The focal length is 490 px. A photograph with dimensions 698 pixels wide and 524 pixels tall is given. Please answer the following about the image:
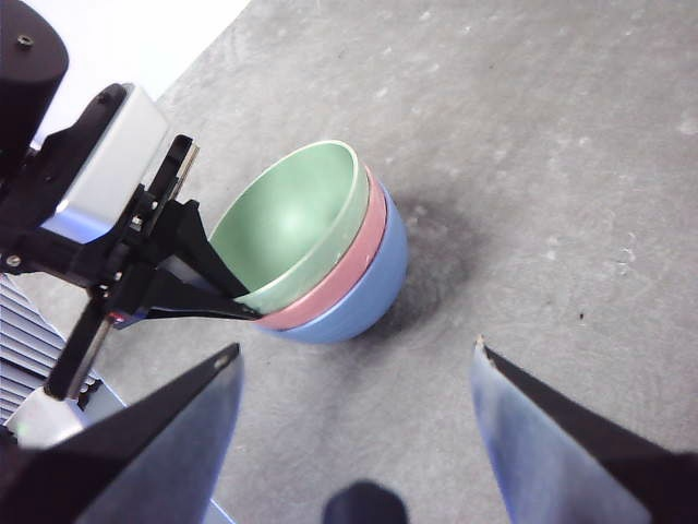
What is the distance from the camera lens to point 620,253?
0.352 m

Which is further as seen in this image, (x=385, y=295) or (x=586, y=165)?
(x=586, y=165)

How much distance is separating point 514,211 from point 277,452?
27.1 cm

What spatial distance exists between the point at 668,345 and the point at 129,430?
322 millimetres

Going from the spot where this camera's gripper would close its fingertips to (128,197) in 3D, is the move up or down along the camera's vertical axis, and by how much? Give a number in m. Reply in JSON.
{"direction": "up", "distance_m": 0.054}

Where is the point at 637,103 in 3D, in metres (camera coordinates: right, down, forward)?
(0.237, -0.133, 0.419)

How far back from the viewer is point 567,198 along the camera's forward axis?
39.5cm

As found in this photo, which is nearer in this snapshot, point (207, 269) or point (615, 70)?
point (207, 269)

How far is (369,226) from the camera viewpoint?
0.977 feet

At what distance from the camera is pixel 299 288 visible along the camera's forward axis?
11.34 inches

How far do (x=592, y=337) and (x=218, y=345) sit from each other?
319 mm

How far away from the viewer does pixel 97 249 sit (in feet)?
0.755

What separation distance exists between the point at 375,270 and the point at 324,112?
35.4cm

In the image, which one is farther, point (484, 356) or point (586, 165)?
point (586, 165)

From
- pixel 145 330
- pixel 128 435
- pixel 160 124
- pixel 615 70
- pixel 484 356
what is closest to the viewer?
pixel 128 435

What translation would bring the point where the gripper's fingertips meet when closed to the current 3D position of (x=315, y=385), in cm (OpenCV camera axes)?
(-3.4, 7.5, 26.4)

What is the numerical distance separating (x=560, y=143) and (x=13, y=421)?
582 millimetres

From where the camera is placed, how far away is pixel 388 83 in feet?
1.907

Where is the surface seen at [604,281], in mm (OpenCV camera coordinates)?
(172, 14, 345)

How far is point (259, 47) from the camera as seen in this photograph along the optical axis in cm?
77.8

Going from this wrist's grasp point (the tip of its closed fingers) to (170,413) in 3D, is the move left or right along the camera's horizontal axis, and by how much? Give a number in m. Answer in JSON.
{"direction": "left", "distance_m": 0.034}

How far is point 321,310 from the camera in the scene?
302 millimetres

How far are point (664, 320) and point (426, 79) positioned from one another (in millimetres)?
362

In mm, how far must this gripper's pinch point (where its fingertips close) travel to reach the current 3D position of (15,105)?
155

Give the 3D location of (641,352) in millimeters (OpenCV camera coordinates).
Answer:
(178, 58, 311)

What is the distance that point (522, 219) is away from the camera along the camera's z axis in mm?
401

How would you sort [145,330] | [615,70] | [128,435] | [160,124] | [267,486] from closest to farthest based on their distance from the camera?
1. [128,435]
2. [160,124]
3. [267,486]
4. [615,70]
5. [145,330]
